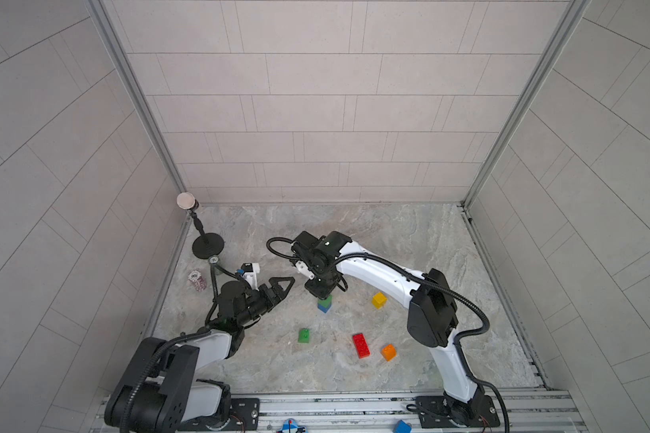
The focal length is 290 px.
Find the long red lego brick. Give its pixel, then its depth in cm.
(359, 341), 83.1 cm
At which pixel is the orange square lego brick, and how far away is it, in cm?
(389, 352), 82.2 cm
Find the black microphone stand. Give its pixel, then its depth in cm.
(209, 246), 106.0 cm
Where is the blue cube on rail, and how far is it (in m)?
(402, 430), 0.699 m
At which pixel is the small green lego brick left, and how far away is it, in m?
(303, 336), 0.846 m
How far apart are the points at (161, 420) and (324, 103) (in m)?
0.874
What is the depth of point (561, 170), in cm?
79.8
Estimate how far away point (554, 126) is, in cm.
82.4
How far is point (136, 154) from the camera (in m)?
0.912
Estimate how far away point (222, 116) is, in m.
0.956
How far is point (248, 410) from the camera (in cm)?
73.4
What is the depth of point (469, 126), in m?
0.986
